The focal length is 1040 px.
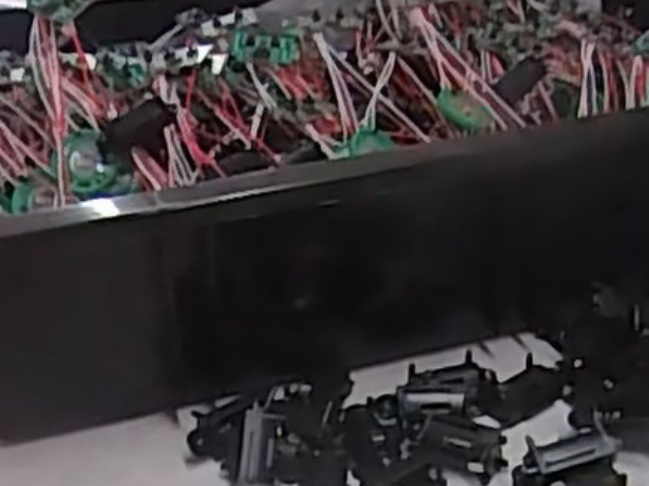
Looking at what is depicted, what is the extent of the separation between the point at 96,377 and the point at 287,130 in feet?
0.50

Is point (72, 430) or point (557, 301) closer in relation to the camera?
point (72, 430)

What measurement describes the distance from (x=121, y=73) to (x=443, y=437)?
0.25 metres

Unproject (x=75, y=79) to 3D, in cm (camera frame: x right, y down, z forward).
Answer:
(-11.7, -7.6, 49.3)

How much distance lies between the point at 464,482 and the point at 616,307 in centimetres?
9.3

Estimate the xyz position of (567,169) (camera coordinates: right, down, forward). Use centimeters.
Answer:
(8.8, -2.7, 37.9)

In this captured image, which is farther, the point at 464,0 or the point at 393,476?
the point at 464,0

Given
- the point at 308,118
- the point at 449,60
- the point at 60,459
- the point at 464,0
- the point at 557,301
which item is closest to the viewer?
the point at 60,459

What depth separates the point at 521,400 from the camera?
38.0 centimetres

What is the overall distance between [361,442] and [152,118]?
169mm

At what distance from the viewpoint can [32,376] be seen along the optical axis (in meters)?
0.38

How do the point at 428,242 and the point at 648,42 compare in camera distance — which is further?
the point at 648,42

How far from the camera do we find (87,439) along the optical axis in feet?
1.25

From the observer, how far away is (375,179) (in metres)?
0.35

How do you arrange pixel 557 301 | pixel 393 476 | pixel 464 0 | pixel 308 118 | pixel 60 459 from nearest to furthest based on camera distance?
pixel 393 476, pixel 60 459, pixel 557 301, pixel 308 118, pixel 464 0

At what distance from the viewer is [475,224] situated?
39.5cm

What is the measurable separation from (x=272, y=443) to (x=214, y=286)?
0.294ft

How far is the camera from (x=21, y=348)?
0.38 m

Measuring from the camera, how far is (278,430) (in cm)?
34.8

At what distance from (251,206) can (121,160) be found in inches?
4.63

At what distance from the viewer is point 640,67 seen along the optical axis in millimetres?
543

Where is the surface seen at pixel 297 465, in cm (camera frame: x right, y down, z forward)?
(-0.9, 7.6, 35.0)

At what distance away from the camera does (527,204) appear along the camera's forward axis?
1.271 feet
